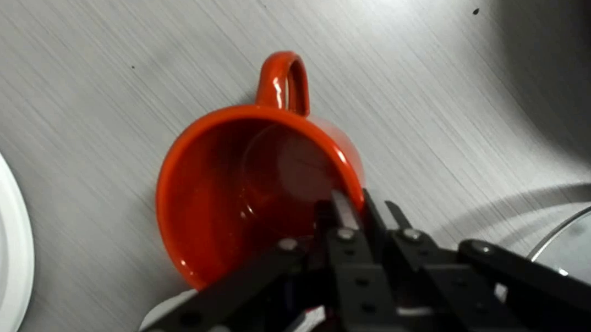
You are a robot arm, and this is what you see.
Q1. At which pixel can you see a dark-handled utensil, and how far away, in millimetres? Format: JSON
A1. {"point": null, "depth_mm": null}

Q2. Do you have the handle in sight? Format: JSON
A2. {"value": true}

